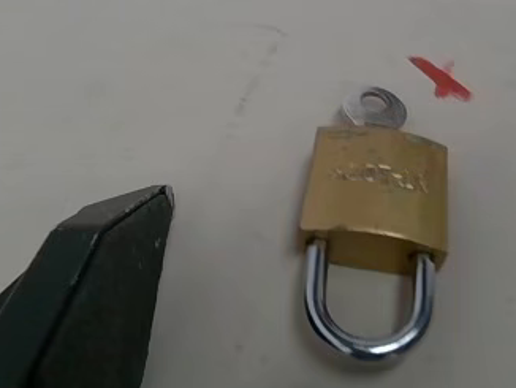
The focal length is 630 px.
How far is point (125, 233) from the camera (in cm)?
8.3
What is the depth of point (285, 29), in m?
0.135
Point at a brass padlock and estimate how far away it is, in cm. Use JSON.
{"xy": [375, 203], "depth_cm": 9.6}
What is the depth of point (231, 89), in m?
0.123
